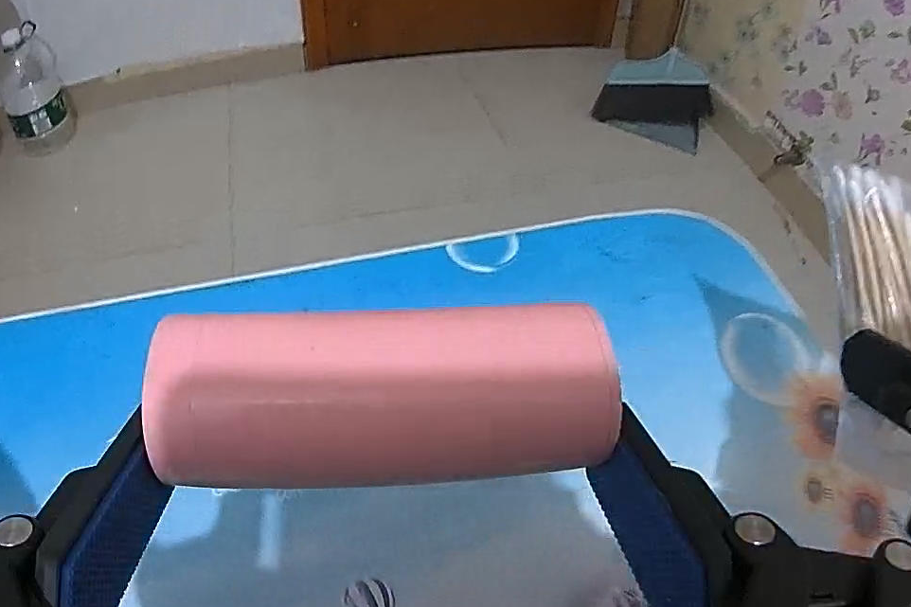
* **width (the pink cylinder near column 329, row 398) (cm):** 3.0
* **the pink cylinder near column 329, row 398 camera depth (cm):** 9.3
